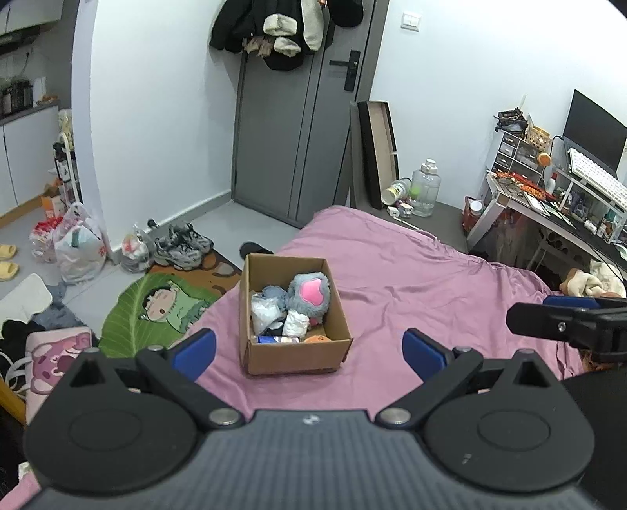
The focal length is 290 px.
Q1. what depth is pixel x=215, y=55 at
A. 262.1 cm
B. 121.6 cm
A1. B

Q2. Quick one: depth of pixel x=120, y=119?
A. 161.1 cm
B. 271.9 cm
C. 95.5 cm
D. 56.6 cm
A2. C

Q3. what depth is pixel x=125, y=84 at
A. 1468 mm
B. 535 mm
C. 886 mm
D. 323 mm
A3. C

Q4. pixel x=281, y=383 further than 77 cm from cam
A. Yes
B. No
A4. B

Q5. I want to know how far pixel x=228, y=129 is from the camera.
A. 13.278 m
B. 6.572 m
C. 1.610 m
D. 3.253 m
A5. C

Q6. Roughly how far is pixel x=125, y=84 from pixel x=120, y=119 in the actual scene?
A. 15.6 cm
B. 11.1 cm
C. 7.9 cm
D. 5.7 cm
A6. A

